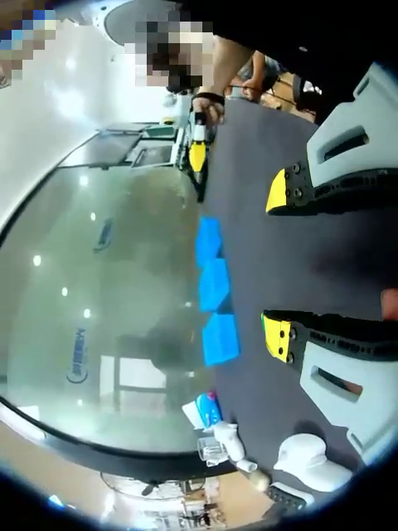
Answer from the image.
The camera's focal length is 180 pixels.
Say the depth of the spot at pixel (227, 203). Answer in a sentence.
Looking through the camera, the spot at pixel (227, 203) is about 21.8 inches away.
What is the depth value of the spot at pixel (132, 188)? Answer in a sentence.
The distance between the lens and the spot at pixel (132, 188) is 43.4 inches.
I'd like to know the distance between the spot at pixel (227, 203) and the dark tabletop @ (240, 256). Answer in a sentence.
The vector from the spot at pixel (227, 203) to the dark tabletop @ (240, 256) has a length of 8.1 inches.
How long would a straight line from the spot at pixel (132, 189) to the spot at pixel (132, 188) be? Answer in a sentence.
The distance separating the spot at pixel (132, 189) and the spot at pixel (132, 188) is roughly 0.4 inches.
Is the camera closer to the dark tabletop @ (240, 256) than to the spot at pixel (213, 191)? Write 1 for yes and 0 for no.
1
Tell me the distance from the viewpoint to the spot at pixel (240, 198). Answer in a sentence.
Looking through the camera, the spot at pixel (240, 198) is about 17.6 inches away.
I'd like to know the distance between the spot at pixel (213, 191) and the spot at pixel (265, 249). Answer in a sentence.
The Euclidean distance from the spot at pixel (213, 191) to the spot at pixel (265, 249) measures 19.5 inches.
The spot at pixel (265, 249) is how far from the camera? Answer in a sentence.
The camera sees the spot at pixel (265, 249) at a depth of 12.9 inches.
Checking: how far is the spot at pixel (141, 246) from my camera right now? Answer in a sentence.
The spot at pixel (141, 246) is at a depth of 33.6 inches.
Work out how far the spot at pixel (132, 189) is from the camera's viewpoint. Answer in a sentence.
The z-distance from the camera to the spot at pixel (132, 189) is 43.2 inches.
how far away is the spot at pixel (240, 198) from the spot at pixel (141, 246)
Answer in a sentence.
The Euclidean distance from the spot at pixel (141, 246) to the spot at pixel (240, 198) measures 22.6 inches.
